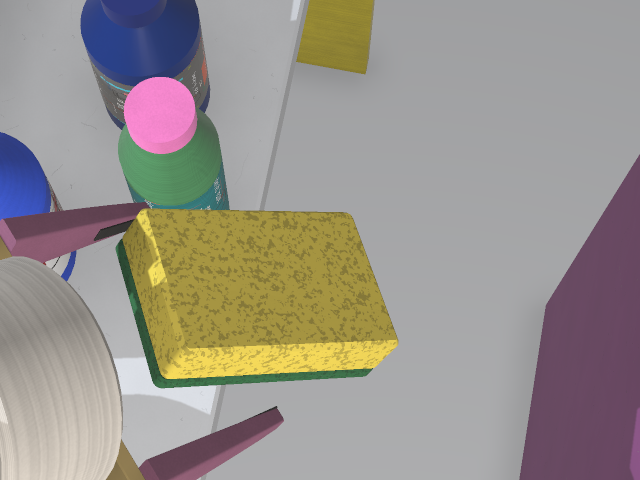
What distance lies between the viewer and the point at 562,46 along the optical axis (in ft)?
5.272

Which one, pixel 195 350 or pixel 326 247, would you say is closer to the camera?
pixel 195 350

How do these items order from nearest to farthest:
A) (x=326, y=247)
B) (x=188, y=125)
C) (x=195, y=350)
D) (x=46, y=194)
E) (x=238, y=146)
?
(x=195, y=350), (x=326, y=247), (x=188, y=125), (x=46, y=194), (x=238, y=146)

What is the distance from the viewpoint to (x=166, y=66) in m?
0.683

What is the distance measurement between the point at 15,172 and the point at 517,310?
3.089 feet

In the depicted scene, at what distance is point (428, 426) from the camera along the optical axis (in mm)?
1480

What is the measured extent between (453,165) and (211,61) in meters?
0.812

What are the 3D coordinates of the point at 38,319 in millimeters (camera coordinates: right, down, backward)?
(-88, 25, -454)

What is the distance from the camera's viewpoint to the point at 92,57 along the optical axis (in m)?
0.688

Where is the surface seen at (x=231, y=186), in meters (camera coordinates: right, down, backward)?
(-0.046, -0.028, -0.757)

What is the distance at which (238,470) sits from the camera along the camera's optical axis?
146.5 cm

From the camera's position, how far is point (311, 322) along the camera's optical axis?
54.7cm

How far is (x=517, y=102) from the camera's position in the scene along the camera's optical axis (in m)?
1.586

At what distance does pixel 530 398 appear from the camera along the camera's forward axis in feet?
4.887

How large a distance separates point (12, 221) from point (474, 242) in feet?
3.501

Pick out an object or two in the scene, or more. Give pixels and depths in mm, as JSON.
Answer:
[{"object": "bottle", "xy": [171, 149], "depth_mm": 618}]

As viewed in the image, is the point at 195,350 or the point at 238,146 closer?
the point at 195,350

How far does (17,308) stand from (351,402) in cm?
105.0
